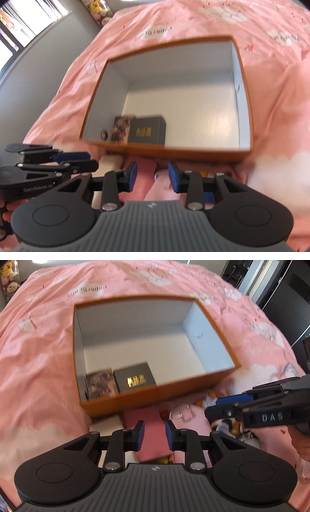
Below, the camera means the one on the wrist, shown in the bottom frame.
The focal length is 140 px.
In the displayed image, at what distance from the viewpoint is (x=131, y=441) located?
0.315ft

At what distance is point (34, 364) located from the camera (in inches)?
7.58

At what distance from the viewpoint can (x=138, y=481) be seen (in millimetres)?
50

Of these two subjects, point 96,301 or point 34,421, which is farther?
point 96,301

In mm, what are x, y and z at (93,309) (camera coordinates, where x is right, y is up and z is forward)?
(-134, 174, 258)

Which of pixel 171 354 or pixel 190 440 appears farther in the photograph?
pixel 171 354

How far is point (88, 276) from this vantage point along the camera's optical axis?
43.5cm

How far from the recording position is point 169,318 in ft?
1.221

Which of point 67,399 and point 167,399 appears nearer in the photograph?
point 67,399

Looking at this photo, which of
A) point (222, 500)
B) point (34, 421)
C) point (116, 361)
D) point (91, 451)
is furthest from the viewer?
point (116, 361)

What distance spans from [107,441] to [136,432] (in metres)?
0.024

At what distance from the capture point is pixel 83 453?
0.063 m

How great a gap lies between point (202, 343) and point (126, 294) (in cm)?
34.6

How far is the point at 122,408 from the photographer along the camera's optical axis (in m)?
0.244

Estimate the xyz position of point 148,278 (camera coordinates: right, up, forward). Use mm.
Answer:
(-34, 586, 600)

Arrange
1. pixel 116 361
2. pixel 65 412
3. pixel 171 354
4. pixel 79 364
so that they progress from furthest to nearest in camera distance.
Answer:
pixel 171 354, pixel 116 361, pixel 79 364, pixel 65 412

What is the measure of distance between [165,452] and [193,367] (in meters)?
0.228

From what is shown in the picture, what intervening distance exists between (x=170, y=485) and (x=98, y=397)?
0.244 metres

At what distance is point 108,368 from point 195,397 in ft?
0.677

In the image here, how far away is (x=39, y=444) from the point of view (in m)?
0.134

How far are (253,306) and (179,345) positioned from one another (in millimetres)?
789

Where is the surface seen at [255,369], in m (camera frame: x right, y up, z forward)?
(0.257, 0.050, 0.299)

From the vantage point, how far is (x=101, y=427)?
23.3 centimetres
